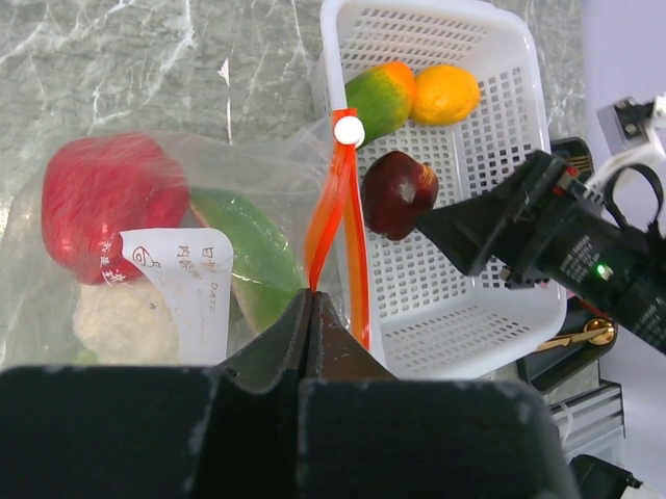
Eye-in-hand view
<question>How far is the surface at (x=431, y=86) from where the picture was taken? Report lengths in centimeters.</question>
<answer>42.7 centimeters</answer>
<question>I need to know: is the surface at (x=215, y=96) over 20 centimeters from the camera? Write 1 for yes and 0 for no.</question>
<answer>1</answer>
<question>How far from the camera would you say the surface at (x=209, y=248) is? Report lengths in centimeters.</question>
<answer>25.5 centimeters</answer>
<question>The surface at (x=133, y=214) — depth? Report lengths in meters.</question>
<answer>0.265 meters</answer>
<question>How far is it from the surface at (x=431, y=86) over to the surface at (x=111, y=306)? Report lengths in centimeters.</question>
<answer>36.4 centimeters</answer>
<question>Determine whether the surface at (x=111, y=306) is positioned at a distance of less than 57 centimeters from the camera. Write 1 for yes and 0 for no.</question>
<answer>1</answer>
